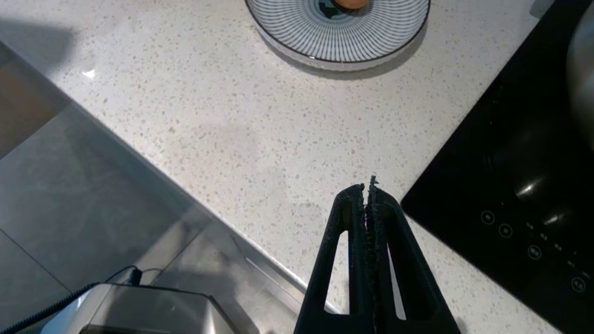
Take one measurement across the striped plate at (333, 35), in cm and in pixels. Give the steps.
True size ≈ 14.3 cm
Edges: (262, 35), (417, 35)
Size in the image = 417 − 262 = 155 px
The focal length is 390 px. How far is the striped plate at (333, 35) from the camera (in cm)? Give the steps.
Distance from the camera = focal length × true size ÷ size in the image = 390 × 14.3 ÷ 155 = 36.0 cm
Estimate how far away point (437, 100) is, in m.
0.37
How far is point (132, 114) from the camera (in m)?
0.34
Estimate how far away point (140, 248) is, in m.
1.14
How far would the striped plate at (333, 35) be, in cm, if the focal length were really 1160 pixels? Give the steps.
Distance from the camera = focal length × true size ÷ size in the image = 1160 × 14.3 ÷ 155 = 107.0 cm
